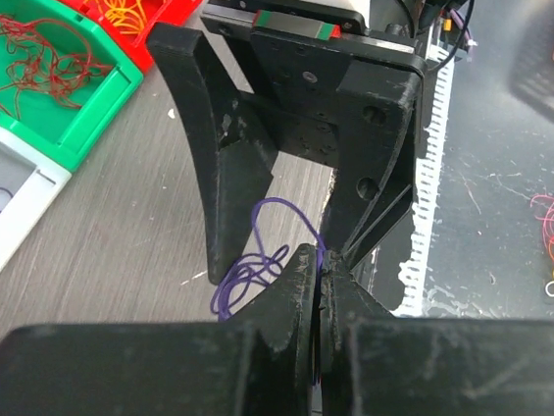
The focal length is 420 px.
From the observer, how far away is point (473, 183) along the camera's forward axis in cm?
53.2

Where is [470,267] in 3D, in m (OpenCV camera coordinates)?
(0.241, 0.074, 0.506)

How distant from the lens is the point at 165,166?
0.462 metres

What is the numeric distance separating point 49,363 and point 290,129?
0.171 meters

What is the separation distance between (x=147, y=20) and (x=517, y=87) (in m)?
0.503

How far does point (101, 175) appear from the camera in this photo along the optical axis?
448 millimetres

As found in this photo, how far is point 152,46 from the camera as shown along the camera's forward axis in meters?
0.152

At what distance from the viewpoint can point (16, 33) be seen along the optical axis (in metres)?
0.431

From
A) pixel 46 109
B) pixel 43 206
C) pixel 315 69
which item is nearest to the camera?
pixel 315 69

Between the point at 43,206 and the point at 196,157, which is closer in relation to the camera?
the point at 196,157

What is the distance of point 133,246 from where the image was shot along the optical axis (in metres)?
0.441

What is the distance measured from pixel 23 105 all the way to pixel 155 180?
14.2 centimetres

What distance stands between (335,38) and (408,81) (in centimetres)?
2.8

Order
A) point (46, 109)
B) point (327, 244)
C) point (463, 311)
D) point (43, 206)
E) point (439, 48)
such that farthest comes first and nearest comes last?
point (439, 48) > point (463, 311) > point (46, 109) > point (43, 206) > point (327, 244)

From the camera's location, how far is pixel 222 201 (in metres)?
0.189

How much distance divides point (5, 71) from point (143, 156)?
0.500ft

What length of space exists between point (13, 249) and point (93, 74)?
0.188 m

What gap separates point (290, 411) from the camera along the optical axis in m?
0.061

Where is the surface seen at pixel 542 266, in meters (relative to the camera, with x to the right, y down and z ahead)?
(0.352, 0.078, 0.526)

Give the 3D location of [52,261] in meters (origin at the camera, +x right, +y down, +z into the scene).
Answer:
(-0.210, 0.050, 0.424)

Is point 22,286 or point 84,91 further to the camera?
point 84,91

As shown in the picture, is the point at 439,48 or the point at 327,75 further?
the point at 439,48

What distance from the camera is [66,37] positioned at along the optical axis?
1.379 ft
